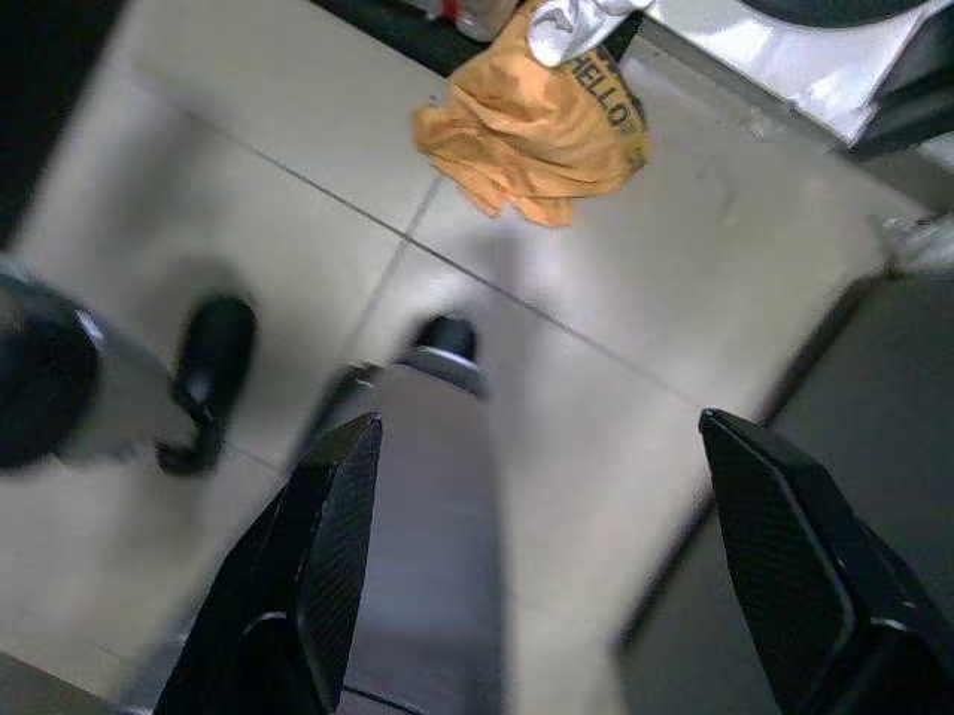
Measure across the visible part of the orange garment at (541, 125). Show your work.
Actual size ≈ 18.1 cm
Edges: (469, 197), (611, 56)
Apparent size = √((611 − 469)² + (197 − 56)²) = 200 px
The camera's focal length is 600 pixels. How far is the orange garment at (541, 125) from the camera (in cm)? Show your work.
Distance = focal length × actual size ÷ apparent size = 600 × 18.1 ÷ 200 = 54.3 cm
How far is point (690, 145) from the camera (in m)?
0.59
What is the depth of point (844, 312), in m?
0.62
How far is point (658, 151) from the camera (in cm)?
59.4
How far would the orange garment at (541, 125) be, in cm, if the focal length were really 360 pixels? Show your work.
Distance = focal length × actual size ÷ apparent size = 360 × 18.1 ÷ 200 = 32.6 cm
